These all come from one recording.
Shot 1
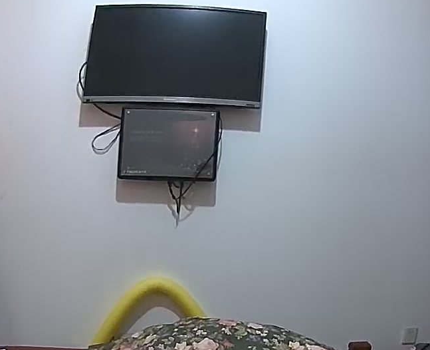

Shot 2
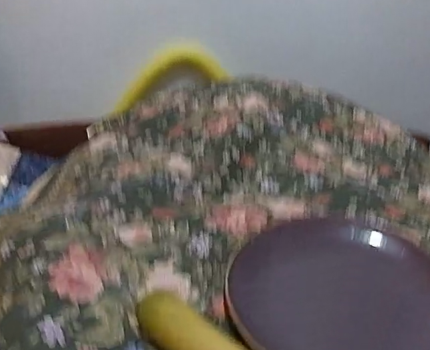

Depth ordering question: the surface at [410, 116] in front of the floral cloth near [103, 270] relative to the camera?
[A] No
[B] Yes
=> A
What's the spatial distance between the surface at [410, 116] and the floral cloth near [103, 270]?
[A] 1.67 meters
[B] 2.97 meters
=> A
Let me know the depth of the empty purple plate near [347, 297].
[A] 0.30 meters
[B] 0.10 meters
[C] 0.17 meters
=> A
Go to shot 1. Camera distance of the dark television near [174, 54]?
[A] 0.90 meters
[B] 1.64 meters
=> B
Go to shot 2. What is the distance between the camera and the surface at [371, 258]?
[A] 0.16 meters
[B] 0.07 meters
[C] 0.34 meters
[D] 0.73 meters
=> C
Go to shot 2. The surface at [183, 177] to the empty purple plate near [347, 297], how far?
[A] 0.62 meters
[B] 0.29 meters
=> B
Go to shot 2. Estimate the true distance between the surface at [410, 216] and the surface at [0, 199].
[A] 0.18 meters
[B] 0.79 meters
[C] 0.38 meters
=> B
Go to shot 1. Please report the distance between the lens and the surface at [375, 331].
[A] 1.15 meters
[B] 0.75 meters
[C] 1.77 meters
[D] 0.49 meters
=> C
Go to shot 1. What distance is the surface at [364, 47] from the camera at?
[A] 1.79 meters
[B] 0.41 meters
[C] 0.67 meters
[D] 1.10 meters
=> A
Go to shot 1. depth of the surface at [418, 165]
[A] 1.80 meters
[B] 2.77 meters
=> A
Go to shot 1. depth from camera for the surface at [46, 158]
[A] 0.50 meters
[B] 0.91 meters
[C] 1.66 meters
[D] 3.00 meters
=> C
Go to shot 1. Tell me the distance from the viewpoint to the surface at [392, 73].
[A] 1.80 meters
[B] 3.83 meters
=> A
